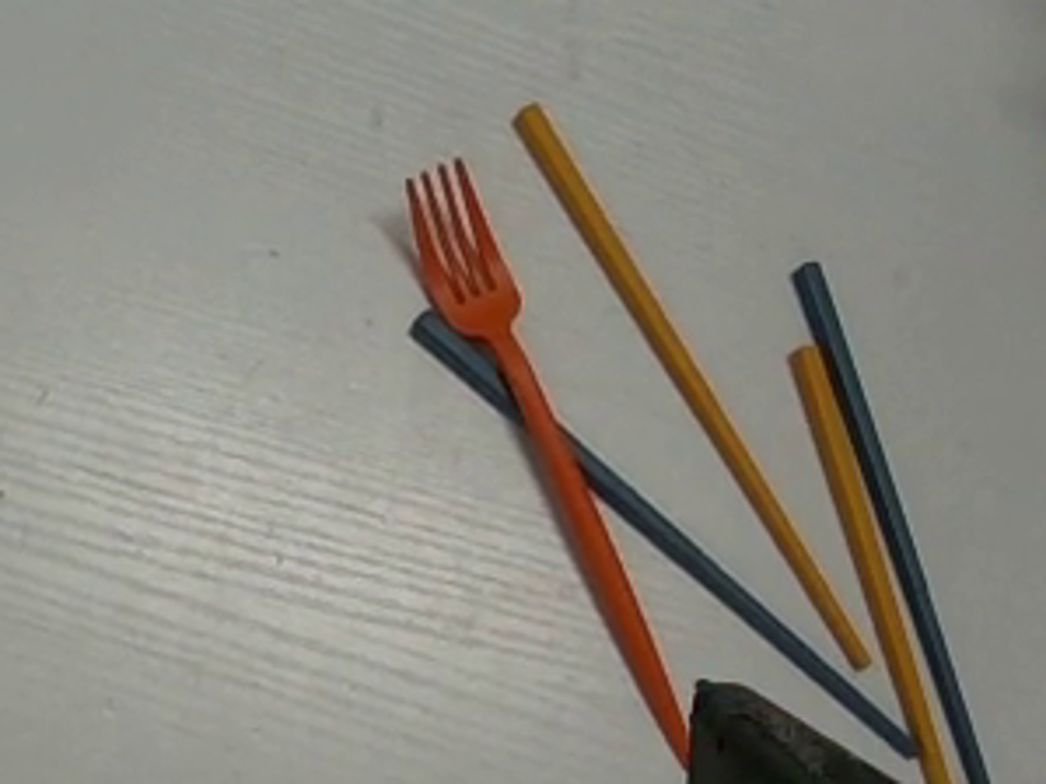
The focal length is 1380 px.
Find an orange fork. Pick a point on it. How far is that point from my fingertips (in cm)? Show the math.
Where the fingertips would meet: at (309, 710), depth: about 14.9 cm
Orange fork: at (467, 278), depth: about 38.5 cm
Forward = object depth - fingertip depth = 38.5 - 14.9 = 23.6 cm
Right of the fingertips: about 3.6 cm
Down from the fingertips: about -9.4 cm
Total distance = sqrt(forward^2 + right^2 + down^2) = sqrt(23.6^2 + 3.6^2 + (-9.4)^2) = 25.7 cm
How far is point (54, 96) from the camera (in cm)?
37.7
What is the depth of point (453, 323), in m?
0.383
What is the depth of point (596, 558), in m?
0.376
